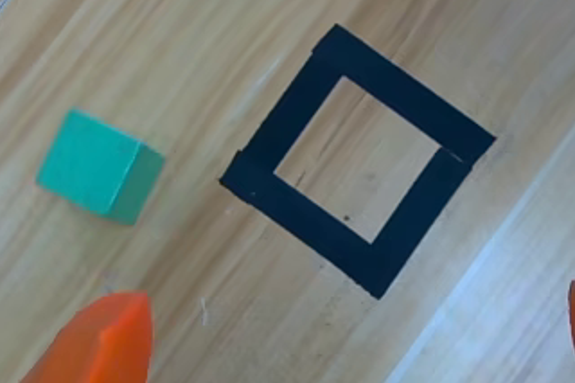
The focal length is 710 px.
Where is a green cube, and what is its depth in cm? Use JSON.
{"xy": [97, 168], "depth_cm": 33.2}
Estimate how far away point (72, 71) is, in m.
0.376
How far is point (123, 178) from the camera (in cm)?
33.1
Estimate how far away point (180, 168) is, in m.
0.371
